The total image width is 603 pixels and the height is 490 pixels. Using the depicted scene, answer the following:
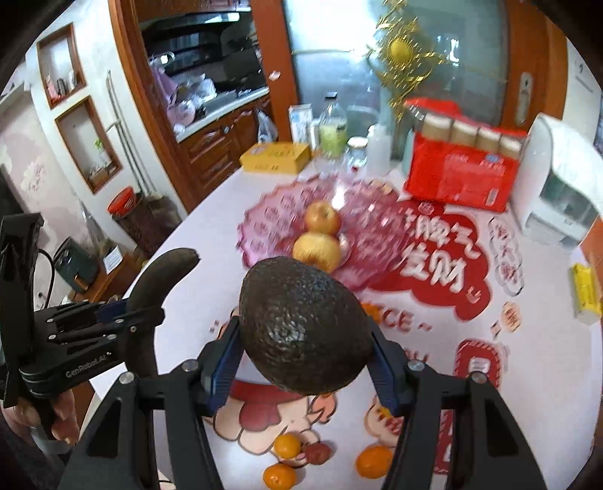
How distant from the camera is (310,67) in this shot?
1.625ft

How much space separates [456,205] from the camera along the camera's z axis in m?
0.449

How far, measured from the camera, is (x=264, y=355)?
0.085m

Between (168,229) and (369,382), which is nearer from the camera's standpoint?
(369,382)

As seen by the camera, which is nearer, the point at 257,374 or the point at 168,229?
the point at 257,374

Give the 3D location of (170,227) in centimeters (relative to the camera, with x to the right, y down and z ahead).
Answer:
(-92.2, -22.2, 141.4)

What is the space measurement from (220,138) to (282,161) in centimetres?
112.0

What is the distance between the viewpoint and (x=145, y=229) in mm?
1180

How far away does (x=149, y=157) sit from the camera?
1.069 m

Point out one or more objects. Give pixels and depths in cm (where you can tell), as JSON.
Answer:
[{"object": "tabletop", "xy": [528, 377]}, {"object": "blackened banana", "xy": [158, 279], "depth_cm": 17.2}, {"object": "dark avocado", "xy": [305, 323], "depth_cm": 8.4}, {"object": "pink bowl", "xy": [272, 225], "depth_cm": 42.5}]

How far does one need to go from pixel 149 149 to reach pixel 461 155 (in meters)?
1.445

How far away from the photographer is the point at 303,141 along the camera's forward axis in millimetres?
640

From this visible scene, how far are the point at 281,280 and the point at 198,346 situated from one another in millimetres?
306

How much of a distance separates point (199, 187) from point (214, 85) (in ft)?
3.700

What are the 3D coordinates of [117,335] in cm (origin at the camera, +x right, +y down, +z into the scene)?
(-12.7, 5.2, 11.4)

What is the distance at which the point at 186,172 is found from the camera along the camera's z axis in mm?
1153

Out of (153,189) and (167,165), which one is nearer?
(167,165)

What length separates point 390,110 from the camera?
1.695 feet
